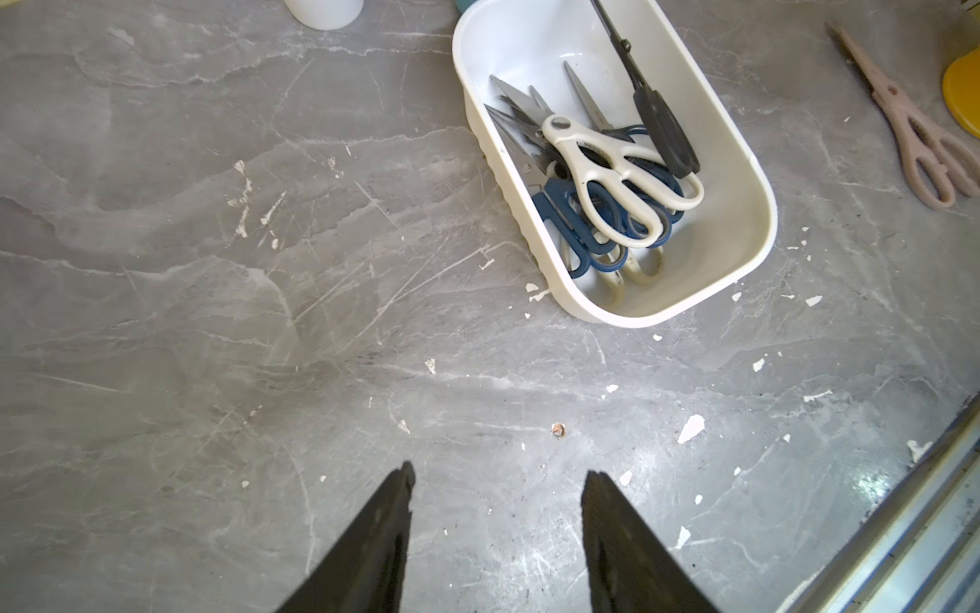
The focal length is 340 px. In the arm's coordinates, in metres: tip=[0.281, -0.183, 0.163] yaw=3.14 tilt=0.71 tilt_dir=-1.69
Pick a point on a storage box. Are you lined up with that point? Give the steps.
Storage box: at (736, 222)
Where the gripper would land if it went straight down: (471, 426)
Offset right in the image ≈ 0.186 m
Offset up in the image ≈ 0.130 m
Image right, in the arm's axes = (cos(yaw), sin(yaw)) = (cos(3.14), sin(3.14)) = (-1.000, 0.002)
Image up, in the arm's axes = (-sin(yaw), cos(yaw)) = (-0.002, -1.000)
Move = offset right · image right + offset up · image up = 0.186 · (-1.000, 0.002) + 0.130 · (-0.002, -1.000) = (-0.186, -0.130) m
Target = tip + move = (0.281, -0.183) + (-0.186, -0.130) = (0.095, -0.313) m
Length of the move = √((-0.186)² + (-0.130)²) = 0.227 m
Lined up (within 0.02 m)? 0.227 ≥ 0.02, so no
